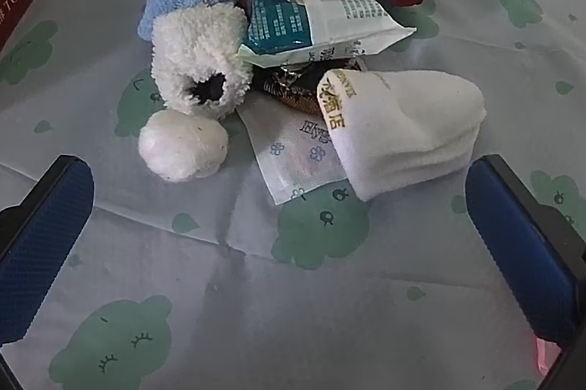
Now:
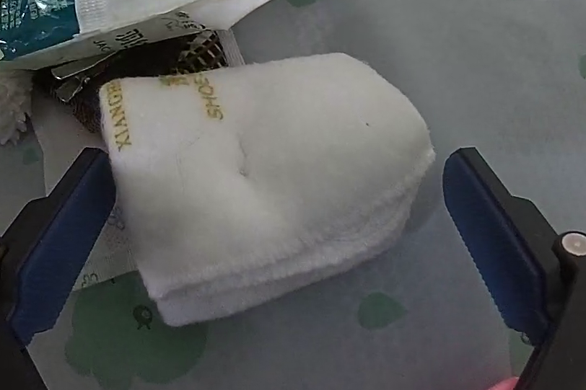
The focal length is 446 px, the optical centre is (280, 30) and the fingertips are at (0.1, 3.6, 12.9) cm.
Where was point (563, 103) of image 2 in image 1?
[546, 106]
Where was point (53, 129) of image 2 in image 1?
[259, 109]
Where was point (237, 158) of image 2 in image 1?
[399, 107]
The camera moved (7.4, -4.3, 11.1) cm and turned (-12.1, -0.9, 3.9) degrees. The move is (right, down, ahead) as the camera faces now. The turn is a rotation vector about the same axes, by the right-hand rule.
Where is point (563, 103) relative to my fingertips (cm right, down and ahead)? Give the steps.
In image 1: (546, 106)
Lens distortion: significant, but it mostly cancels in the depth
With the camera's turn undone = (546, 106) rotated by (12.1, 0.9, -3.9) degrees = (554, -7)
Shift in y = -7 - 103 = -110 px
Pixels from centre = -7 - 30 = -37 px
Depth = (focal length × move down - pixels from centre × move ahead) / shift = (446 × (-4.3) - (-37) × 11.1) / (-110) = (-1917.8 - (-410.7)) / (-110) = -1507.1 / (-110) = 13.7 cm
Right of the camera ≈ 10.3 cm
Down from the camera ≈ 2.7 cm
Offset = (right, down, depth) - fingertips = (10.3, 2.7, 13.7) - (0.1, 3.6, 12.9) = (10.2, -0.9, 0.8) cm
If I closed now, would that point be between the fingertips? no
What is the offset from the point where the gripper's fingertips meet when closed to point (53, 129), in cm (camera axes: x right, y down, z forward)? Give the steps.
In image 1: (259, 109)
Lens distortion: too large to triangulate
Depth by eye ≈ 14.3 cm
Right of the camera ≈ -8.2 cm
Down from the camera ≈ 3.6 cm
Offset = (right, down, depth) - fingertips = (-8.2, 3.6, 14.3) - (0.1, 3.6, 12.9) = (-8.3, 0.0, 1.4) cm
If I closed now, would that point be between the fingertips? no
